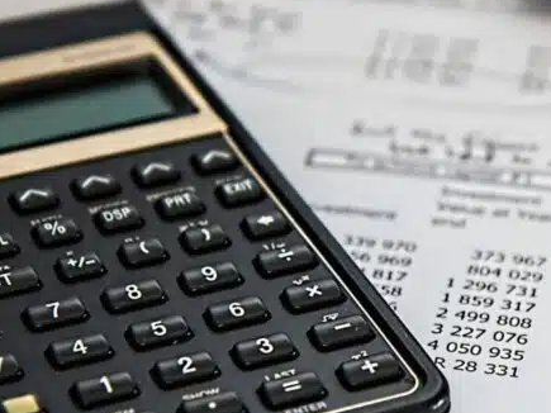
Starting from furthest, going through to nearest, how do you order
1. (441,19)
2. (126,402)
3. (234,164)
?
(441,19), (234,164), (126,402)

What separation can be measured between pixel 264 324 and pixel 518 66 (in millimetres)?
187

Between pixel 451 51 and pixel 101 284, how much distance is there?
0.63 ft

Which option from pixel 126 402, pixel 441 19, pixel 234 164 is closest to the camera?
pixel 126 402

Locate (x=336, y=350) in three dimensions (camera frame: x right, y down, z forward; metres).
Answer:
(0.02, 0.04, 0.42)

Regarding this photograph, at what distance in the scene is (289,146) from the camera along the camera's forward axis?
531mm

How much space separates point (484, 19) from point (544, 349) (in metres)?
0.19

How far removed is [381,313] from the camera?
43cm

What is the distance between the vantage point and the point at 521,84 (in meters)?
0.56

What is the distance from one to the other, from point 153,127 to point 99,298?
0.26 feet

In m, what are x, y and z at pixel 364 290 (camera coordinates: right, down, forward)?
(0.02, 0.02, 0.43)

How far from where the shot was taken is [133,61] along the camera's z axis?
1.71 feet

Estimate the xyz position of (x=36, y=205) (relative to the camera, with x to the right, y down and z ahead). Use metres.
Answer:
(-0.07, 0.00, 0.46)

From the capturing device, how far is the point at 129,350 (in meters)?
0.42

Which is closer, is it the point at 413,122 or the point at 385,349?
the point at 385,349

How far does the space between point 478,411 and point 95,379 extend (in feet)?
0.32

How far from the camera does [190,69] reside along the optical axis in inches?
20.4

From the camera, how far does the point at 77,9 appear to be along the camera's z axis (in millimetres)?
542

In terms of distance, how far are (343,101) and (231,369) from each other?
6.4 inches

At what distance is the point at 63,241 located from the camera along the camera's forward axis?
1.47ft

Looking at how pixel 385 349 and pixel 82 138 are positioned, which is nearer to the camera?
pixel 385 349

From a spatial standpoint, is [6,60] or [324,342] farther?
[6,60]

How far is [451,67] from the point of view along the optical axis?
569 millimetres
